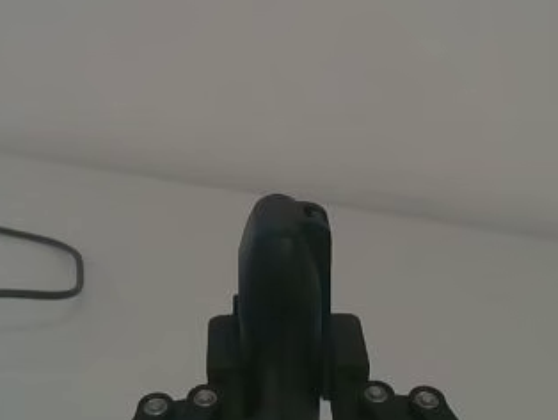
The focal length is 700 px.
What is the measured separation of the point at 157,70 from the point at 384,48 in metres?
0.202

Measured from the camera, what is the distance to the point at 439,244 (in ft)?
1.817

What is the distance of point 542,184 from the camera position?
1.894 feet

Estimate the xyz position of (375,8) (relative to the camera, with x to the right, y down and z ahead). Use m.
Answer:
(0.076, -0.158, 0.546)

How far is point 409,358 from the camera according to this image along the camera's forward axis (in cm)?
44.0

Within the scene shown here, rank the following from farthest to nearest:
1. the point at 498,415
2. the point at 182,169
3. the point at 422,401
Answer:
the point at 182,169 > the point at 498,415 > the point at 422,401

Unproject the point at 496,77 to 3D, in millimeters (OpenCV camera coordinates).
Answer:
(169, -104, 547)

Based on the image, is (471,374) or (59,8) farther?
(59,8)

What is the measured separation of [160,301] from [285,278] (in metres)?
0.338

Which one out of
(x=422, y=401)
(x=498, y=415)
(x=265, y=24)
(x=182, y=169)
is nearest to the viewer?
(x=422, y=401)

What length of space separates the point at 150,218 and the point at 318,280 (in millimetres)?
429

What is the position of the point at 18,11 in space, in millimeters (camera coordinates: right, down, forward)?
(-239, -182, 625)

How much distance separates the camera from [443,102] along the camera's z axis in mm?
568

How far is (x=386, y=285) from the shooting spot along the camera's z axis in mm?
505

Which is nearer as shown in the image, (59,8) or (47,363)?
(47,363)

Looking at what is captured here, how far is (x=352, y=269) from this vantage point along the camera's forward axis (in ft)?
1.698

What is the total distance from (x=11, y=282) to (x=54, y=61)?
0.243 metres

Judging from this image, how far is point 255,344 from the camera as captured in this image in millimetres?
158

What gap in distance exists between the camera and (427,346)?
0.452 m

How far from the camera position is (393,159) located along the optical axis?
1.971ft

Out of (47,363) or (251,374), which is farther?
(47,363)

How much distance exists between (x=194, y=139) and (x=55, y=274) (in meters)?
0.197

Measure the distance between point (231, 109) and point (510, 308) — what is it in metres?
0.285
